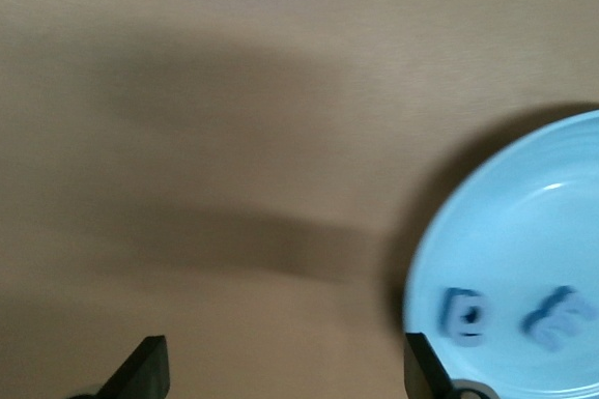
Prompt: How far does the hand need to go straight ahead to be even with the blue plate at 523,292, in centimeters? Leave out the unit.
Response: 5.9

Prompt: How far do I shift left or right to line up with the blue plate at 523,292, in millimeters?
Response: right 130

